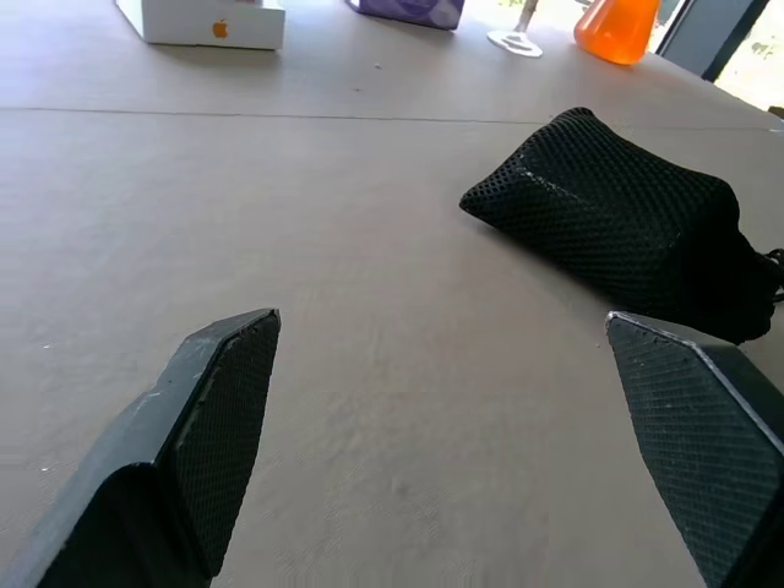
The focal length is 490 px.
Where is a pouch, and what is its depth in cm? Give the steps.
Position in the image: (625, 226)
Edge pixels: (600, 292), (669, 162)
Apparent span = sqrt((669 - 600)^2 + (292 - 162)^2) = 147 px
True span ≈ 6.3 cm
Distance = focal length * true span / apparent span = 490 * 6.3 / 147 = 21.0 cm
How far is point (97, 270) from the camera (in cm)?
15.0
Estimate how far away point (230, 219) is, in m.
0.19
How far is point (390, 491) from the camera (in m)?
0.12
